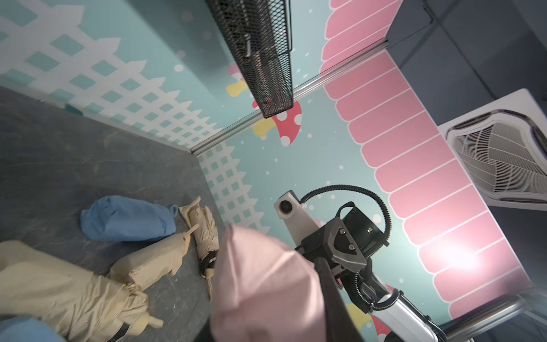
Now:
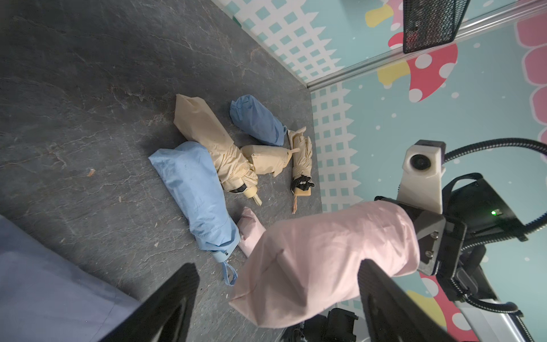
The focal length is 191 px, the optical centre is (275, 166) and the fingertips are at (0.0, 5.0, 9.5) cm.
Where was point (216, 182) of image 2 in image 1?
out of view
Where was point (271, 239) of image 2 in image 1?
out of view
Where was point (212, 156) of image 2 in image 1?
[50, 320]
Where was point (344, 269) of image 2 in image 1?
out of view
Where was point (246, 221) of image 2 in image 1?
out of view
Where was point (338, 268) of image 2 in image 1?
out of view
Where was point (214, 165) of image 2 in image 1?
[56, 331]
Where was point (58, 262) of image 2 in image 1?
out of view
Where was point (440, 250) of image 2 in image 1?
[341, 279]
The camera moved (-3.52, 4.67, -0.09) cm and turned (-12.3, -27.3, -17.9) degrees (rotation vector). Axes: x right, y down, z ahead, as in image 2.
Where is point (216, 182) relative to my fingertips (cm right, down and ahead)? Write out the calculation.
Match in image 1: out of view, so can't triangulate
Depth ≈ 29.1 cm
Right of the camera = (x - centre x) × depth / focal length = (216 - 275) × 29.1 / 191 = -9.0 cm
Down from the camera = (y - centre y) × depth / focal length = (182 - 166) × 29.1 / 191 = 2.4 cm
Offset = (right, down, depth) - fingertips = (-9.0, 2.4, 29.1) - (0.0, 5.0, 9.5) = (-9.0, -2.6, 19.6) cm
If I closed now, would that point be between the fingertips? no
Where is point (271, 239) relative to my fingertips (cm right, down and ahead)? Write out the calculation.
Match in image 1: out of view, so can't triangulate
Depth ≈ 12.1 cm
Right of the camera ≈ -0.2 cm
Down from the camera ≈ 4.4 cm
Offset = (right, down, depth) - fingertips = (-0.2, 4.4, 12.1) - (0.0, 5.0, 9.5) = (-0.2, -0.6, 2.6) cm
If I closed now, would that point be between the fingertips? no
